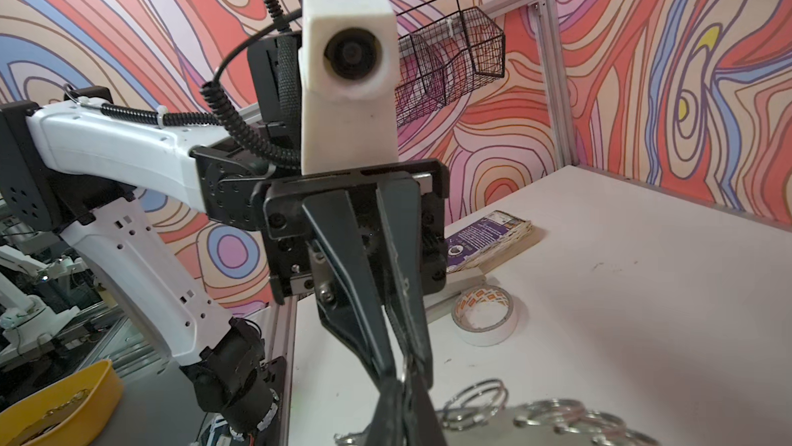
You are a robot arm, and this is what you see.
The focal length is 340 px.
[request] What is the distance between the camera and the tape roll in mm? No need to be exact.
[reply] 496mm.
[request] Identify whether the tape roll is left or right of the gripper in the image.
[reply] Right.
